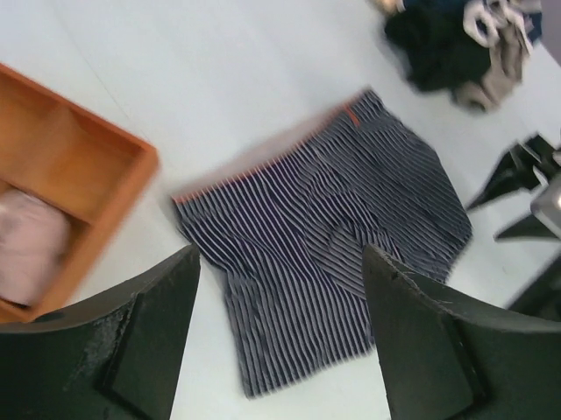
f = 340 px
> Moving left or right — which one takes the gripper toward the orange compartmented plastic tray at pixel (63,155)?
left
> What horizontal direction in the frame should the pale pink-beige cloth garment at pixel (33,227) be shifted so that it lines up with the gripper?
right
